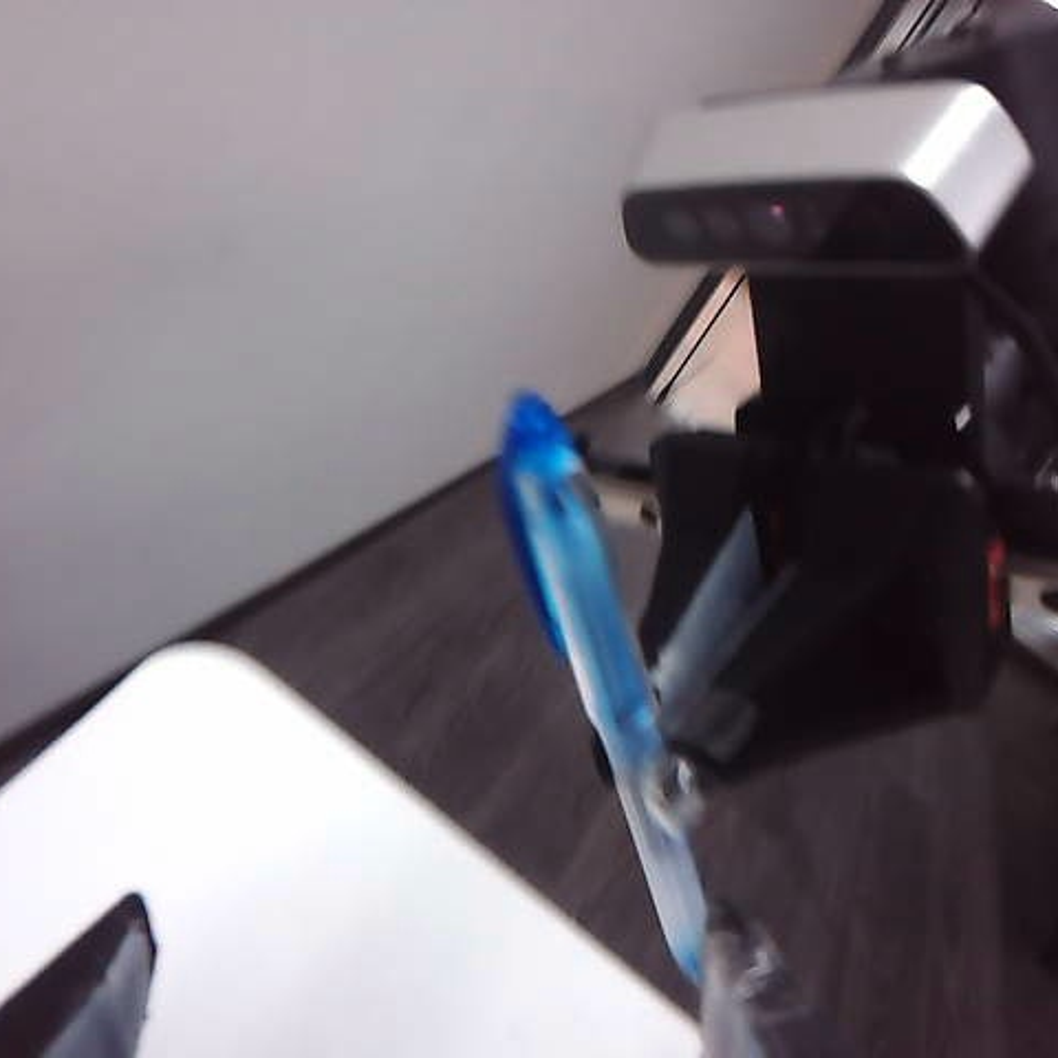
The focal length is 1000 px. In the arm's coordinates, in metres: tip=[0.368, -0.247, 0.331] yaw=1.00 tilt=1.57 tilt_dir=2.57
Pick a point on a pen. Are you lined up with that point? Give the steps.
Pen: at (596, 662)
Where the gripper would land if it went straight down: below the image
Gap right in the image: about 0.029 m
Gap up in the image: about 0.077 m
Image right, in the arm's axes = (cos(yaw), sin(yaw)) = (cos(1.00), sin(1.00)) = (0.540, 0.841)
Image up, in the arm's axes = (-sin(yaw), cos(yaw)) = (-0.841, 0.540)
Move = gap right * image right + gap up * image up = 0.029 * (0.540, 0.841) + 0.077 * (-0.841, 0.540) = (-0.049, 0.066) m
New position = tip + move = (0.368, -0.247) + (-0.049, 0.066) = (0.319, -0.181) m
Distance to move = sqrt((-0.049)^2 + 0.066^2) = 0.082 m
Lined up (within 0.02 m)? 0.082 >= 0.02, so no
